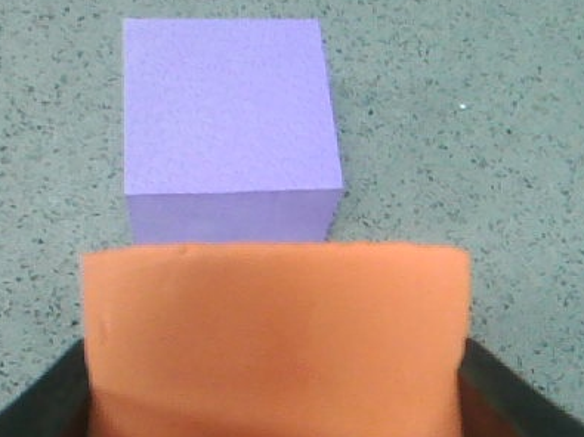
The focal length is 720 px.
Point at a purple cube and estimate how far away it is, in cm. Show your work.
Position in the image: (231, 120)
Endpoints: (124, 130), (335, 128)
Span in pixels = sqrt((335 - 124)**2 + (130 - 128)**2) = 211 px
Actual span ~ 6.0 cm
Distance from the camera = focal length * actual span / span in pixels = 720 * 6.0 / 211 = 20.5 cm
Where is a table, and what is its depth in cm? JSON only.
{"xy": [569, 76], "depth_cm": 30.5}
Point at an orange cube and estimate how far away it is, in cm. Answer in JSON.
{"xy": [274, 402], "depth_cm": 9.8}
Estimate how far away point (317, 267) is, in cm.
10.0
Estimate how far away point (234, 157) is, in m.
0.202
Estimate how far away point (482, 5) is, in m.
0.318
